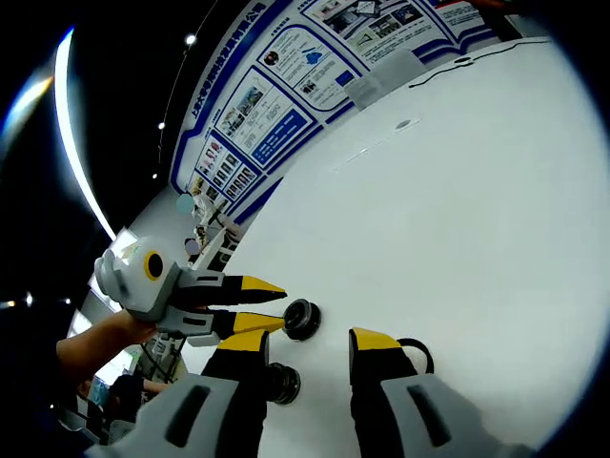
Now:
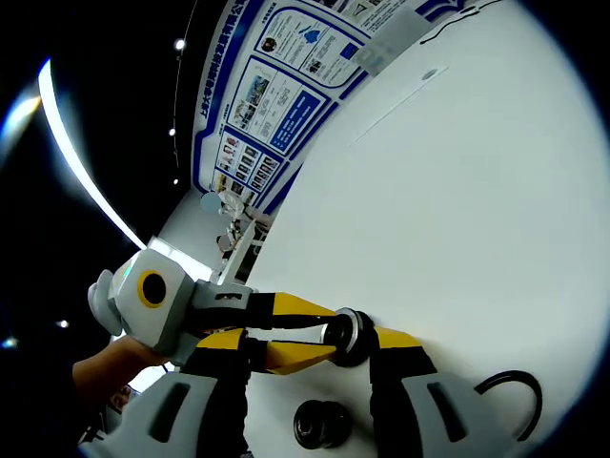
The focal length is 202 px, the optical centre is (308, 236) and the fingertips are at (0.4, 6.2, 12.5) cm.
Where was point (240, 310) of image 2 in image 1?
[217, 287]
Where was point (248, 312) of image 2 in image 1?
[223, 289]
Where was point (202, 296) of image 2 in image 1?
[186, 277]
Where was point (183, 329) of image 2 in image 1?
[170, 303]
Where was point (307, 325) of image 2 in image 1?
[265, 300]
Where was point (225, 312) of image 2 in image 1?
[205, 290]
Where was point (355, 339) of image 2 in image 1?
[307, 321]
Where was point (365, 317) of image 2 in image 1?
[315, 307]
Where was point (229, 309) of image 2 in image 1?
[208, 287]
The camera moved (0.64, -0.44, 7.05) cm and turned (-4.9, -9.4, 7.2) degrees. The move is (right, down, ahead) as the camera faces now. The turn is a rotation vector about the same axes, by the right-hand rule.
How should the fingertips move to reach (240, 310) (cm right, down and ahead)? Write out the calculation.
In image 1: (217, 287)
Lens distortion: too large to triangulate
Depth ≈ 14.4 cm
Right of the camera ≈ -5.3 cm
Down from the camera ≈ 5.8 cm
Offset = (right, down, depth) - fingertips = (-5.3, 5.8, 14.4) - (0.4, 6.2, 12.5) = (-5.7, -0.4, 1.9) cm
Would closing now pinch that exact spot? no
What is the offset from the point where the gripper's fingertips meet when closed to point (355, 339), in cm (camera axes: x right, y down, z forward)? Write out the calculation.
In image 1: (307, 321)
Lens distortion: too large to triangulate
Depth ≈ 11.7 cm
Right of the camera ≈ 3.0 cm
Down from the camera ≈ 6.7 cm
Offset = (right, down, depth) - fingertips = (3.0, 6.7, 11.7) - (0.4, 6.2, 12.5) = (2.6, 0.5, -0.8) cm
Would closing now pinch that exact spot? maybe
